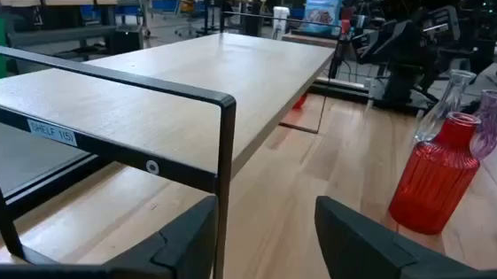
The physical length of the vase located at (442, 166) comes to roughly 13.1 cm.
